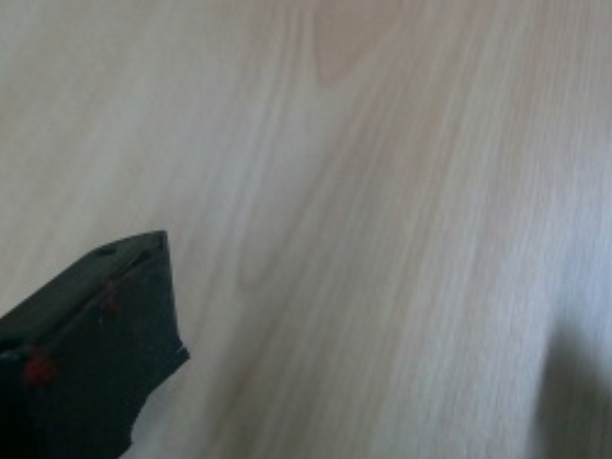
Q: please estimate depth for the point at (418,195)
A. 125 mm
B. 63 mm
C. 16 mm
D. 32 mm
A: A.
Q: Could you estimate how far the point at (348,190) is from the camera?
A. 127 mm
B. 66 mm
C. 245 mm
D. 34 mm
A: A.
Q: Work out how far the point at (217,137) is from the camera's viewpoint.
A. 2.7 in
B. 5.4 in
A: B.
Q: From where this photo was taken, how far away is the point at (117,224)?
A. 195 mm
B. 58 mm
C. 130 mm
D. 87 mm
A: C.
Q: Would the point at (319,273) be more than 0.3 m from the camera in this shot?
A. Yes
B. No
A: B.
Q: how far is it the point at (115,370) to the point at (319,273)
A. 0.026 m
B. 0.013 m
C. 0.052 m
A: C.
